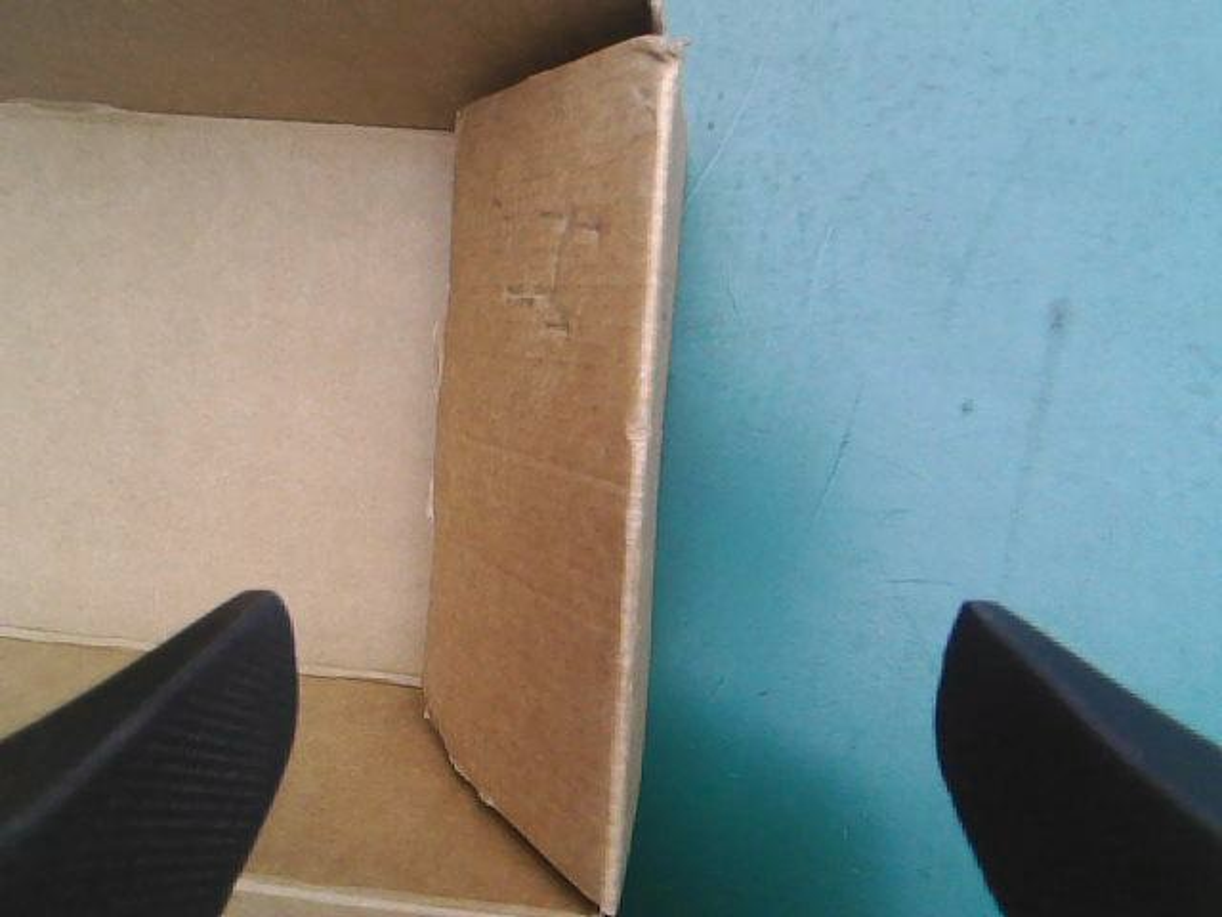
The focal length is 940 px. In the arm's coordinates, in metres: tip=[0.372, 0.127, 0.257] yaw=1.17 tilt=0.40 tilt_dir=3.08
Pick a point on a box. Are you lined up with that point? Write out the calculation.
Box: at (337, 256)
Going straight down, the gripper lands at: (687, 528)
Offset right in the image ≈ -0.114 m
Offset up in the image ≈ 0.083 m
Image right, in the arm's axes = (cos(yaw), sin(yaw)) = (cos(1.17), sin(1.17)) = (0.390, 0.921)
Image up, in the arm's axes = (-sin(yaw), cos(yaw)) = (-0.921, 0.390)
Move = offset right × image right + offset up × image up = -0.114 × (0.390, 0.921) + 0.083 × (-0.921, 0.390) = (-0.121, -0.073) m
Target = tip + move = (0.372, 0.127) + (-0.121, -0.073) = (0.251, 0.054) m
Length of the move = √((-0.121)² + (-0.073)²) = 0.141 m
Lined up (within 0.02 m)? 0.141 ≥ 0.02, so no
